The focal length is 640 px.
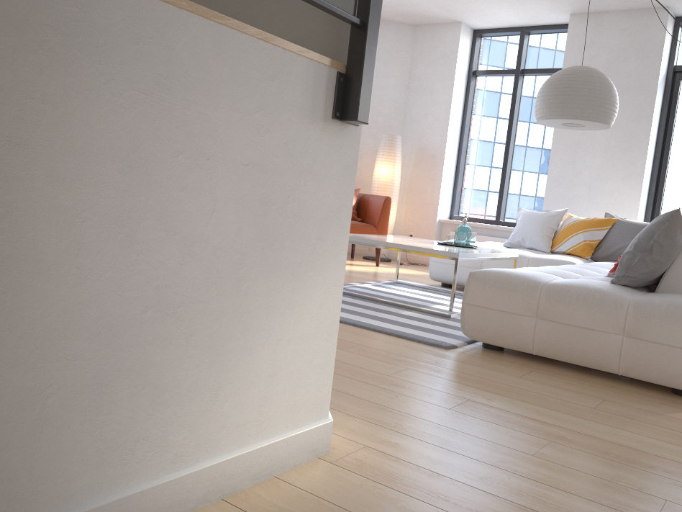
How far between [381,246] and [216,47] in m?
3.31

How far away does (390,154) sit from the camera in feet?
25.3

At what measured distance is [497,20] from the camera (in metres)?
7.52

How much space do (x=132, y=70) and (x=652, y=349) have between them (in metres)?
2.59

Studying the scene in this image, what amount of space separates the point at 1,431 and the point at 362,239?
3.68 metres

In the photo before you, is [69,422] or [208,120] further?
[208,120]

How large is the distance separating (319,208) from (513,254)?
363cm

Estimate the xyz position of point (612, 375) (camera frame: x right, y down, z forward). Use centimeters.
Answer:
(134, 59, 315)

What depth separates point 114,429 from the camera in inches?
48.0

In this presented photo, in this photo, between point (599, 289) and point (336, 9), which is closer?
point (336, 9)

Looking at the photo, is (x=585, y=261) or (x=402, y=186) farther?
(x=402, y=186)

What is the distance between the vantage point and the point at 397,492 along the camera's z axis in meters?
1.61

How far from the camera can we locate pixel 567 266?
446 centimetres

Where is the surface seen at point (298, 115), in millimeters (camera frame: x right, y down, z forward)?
(-100, -333, 1514)

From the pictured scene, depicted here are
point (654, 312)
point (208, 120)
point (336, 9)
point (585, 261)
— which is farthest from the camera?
point (585, 261)

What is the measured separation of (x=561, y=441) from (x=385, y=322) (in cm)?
177

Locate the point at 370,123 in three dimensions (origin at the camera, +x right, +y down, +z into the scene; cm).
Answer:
(37, -169, 815)

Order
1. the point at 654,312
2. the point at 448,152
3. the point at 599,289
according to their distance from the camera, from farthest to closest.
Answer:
the point at 448,152 → the point at 599,289 → the point at 654,312

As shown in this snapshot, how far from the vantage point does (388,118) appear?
26.8 feet

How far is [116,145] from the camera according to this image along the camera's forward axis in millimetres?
1133

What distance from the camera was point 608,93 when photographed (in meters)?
4.55

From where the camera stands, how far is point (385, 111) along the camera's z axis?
816 centimetres

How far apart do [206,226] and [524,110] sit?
280 inches
